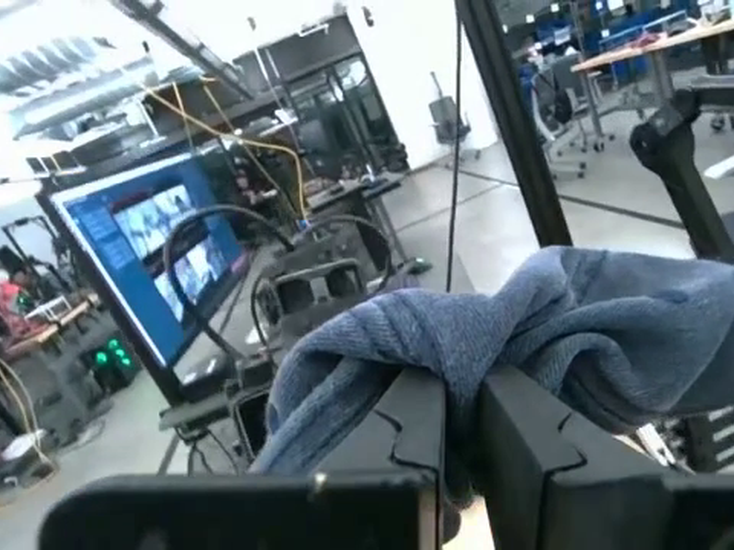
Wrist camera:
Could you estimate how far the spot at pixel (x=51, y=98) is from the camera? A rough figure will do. 5.0 m
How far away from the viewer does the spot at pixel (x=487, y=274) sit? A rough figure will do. 3.7 m
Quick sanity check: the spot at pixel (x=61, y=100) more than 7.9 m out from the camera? No
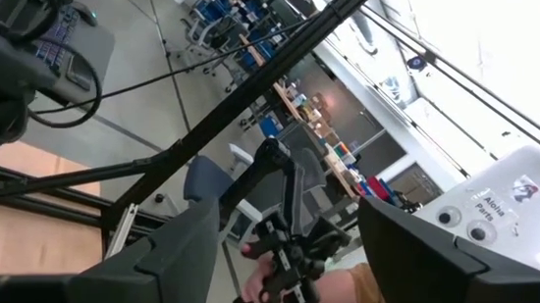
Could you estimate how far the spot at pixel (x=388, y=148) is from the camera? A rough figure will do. 5.0 m
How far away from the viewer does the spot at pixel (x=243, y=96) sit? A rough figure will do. 0.6 m
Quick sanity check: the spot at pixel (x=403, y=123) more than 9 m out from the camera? No
